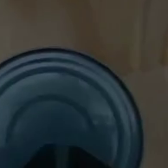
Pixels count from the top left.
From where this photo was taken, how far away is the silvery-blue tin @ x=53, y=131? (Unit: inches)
4.8 inches
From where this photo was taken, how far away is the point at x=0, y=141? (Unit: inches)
4.6 inches
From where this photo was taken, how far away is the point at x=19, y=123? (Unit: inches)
4.7 inches
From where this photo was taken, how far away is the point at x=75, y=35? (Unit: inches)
6.6 inches
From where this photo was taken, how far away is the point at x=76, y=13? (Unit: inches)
6.6 inches
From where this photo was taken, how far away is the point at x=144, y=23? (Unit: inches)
6.8 inches
